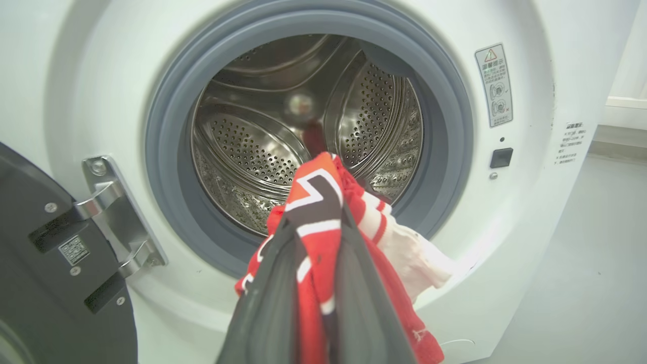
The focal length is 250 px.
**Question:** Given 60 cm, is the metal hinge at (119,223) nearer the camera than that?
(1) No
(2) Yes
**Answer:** (2)

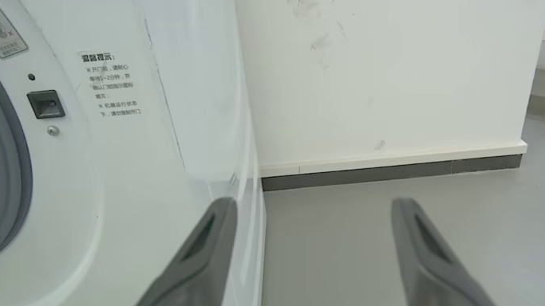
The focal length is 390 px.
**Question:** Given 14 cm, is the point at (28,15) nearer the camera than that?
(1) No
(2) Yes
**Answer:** (1)

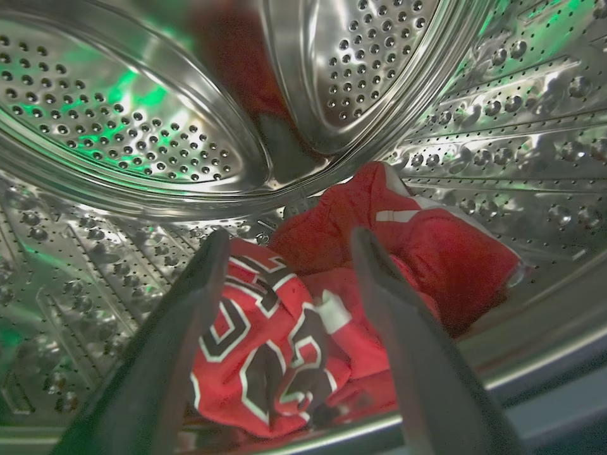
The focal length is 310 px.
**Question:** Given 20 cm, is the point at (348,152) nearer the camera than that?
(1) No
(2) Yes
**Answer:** (1)

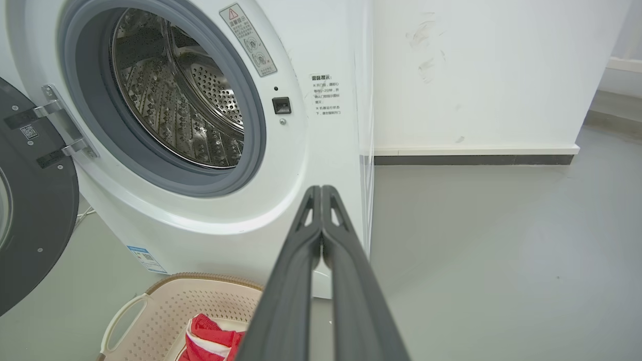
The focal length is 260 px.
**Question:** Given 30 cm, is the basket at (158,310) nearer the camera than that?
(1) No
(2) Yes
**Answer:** (1)

